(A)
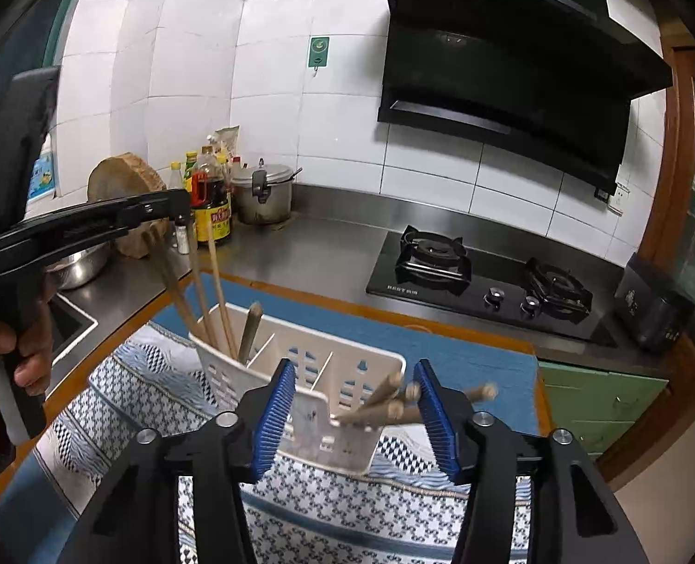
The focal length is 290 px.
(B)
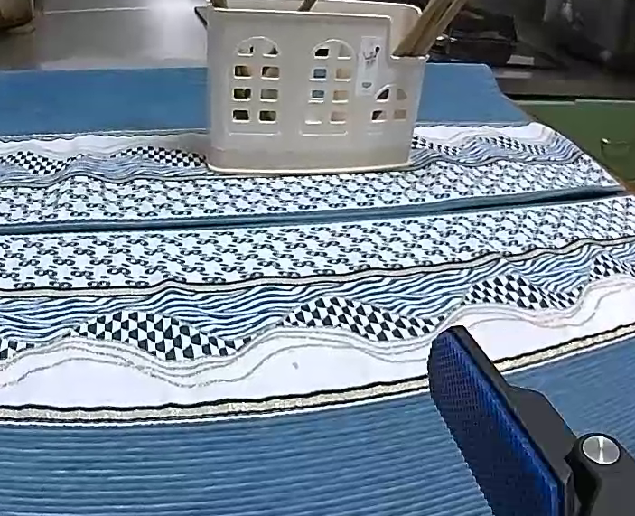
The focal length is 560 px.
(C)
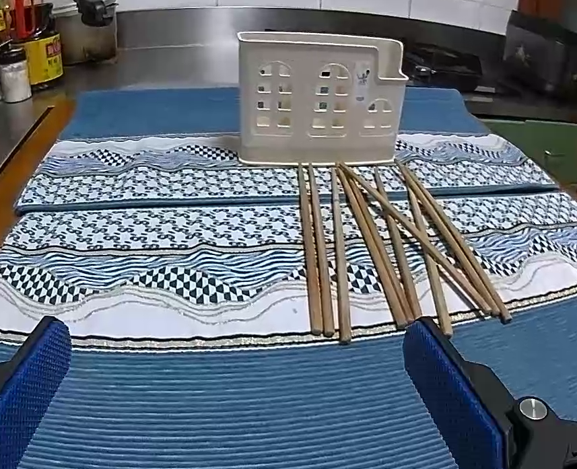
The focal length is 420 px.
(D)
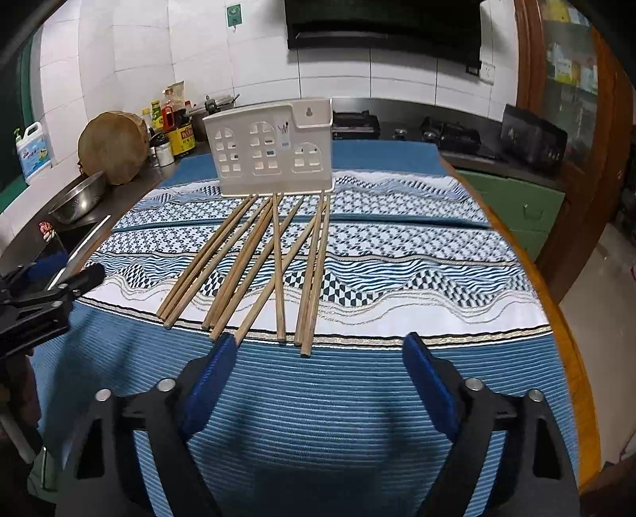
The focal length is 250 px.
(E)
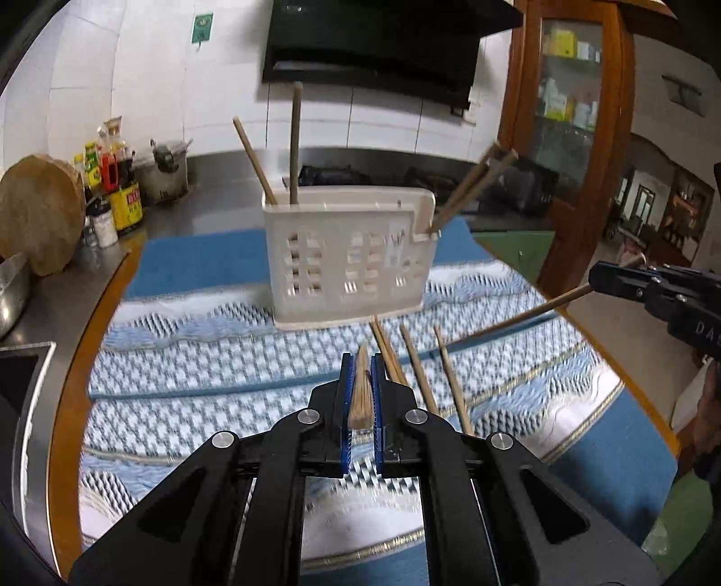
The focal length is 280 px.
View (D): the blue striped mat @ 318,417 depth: 147 mm
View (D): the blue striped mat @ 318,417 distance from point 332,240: 192 mm
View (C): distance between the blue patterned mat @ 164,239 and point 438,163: 355 mm
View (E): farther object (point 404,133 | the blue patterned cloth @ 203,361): Point 404,133
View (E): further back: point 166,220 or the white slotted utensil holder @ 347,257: Point 166,220
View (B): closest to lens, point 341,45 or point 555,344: Point 555,344
